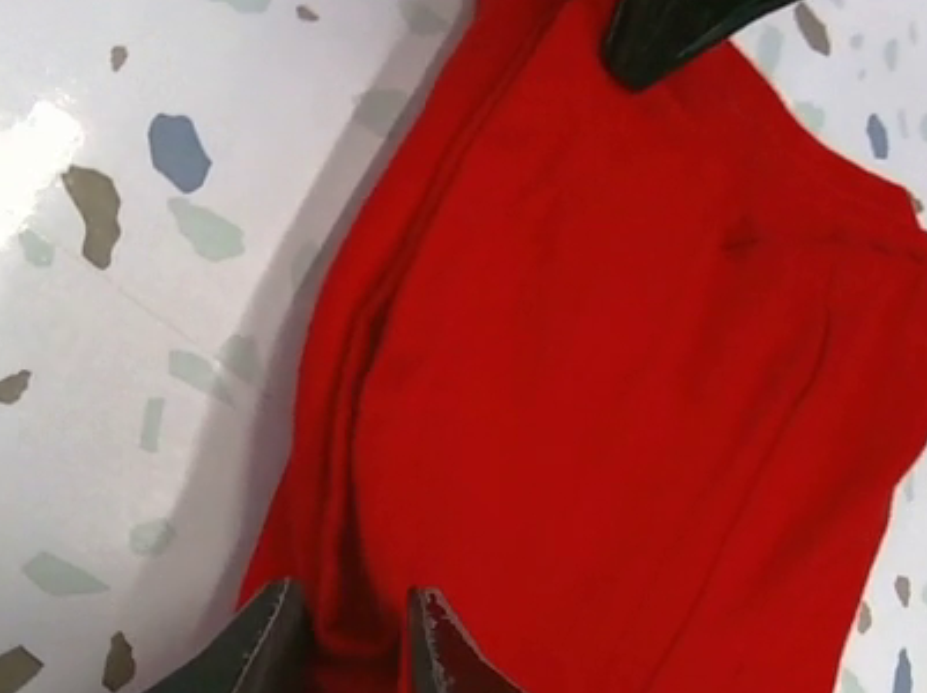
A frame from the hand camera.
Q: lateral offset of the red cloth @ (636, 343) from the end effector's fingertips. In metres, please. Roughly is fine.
The side-to-side move that centers the gripper on the red cloth @ (636, 343) is 0.07 m to the right.
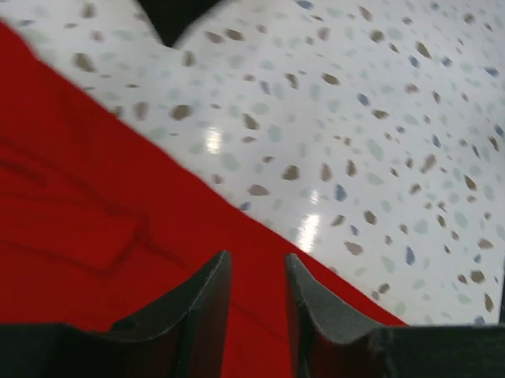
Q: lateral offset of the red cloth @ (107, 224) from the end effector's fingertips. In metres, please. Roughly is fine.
The side-to-side move that centers the gripper on the red cloth @ (107, 224) is 0.14 m to the left.
